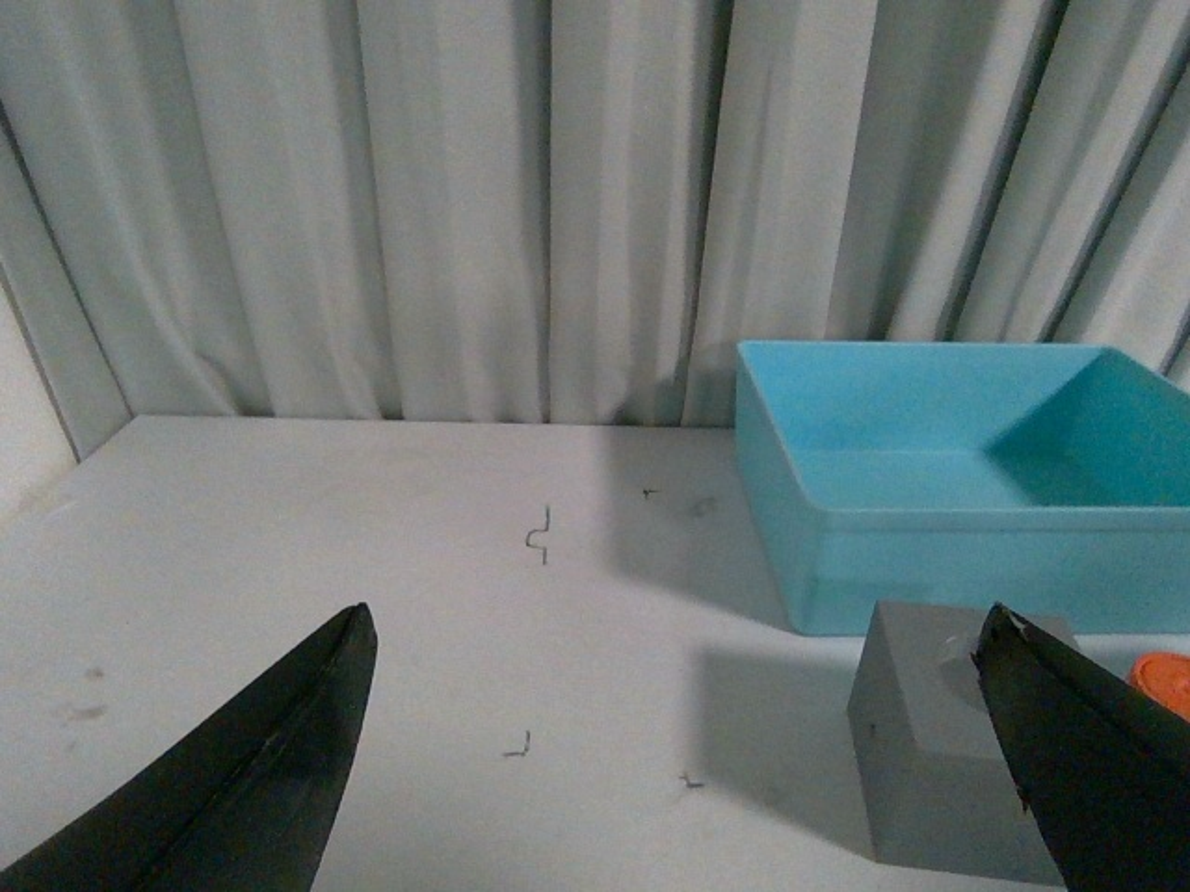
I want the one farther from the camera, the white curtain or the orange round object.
white curtain
